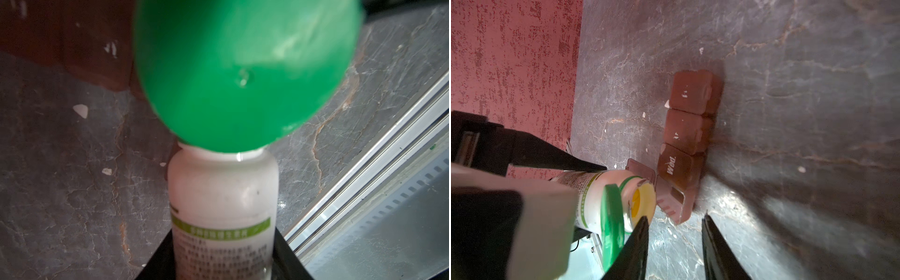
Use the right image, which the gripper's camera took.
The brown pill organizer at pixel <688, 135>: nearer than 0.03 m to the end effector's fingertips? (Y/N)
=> N
